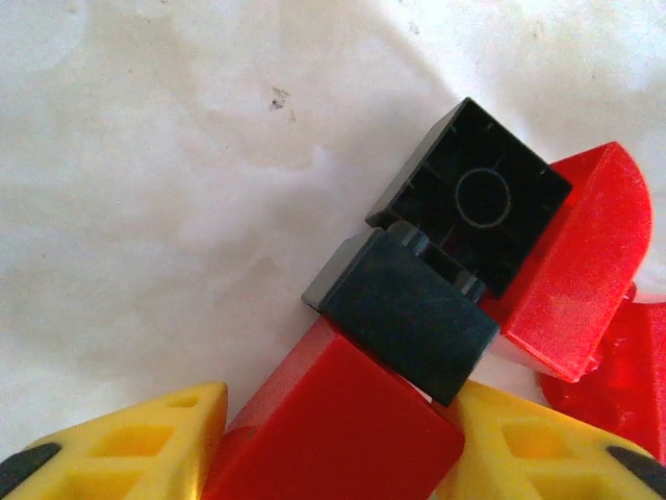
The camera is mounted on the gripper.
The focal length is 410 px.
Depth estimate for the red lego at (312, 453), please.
6.9 centimeters.

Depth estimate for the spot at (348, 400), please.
6.9 centimeters.

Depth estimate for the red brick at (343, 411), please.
6.9 centimeters.

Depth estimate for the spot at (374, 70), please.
11.0 centimeters.

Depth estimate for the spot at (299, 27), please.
10.7 centimeters.

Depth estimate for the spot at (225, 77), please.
10.3 centimeters.

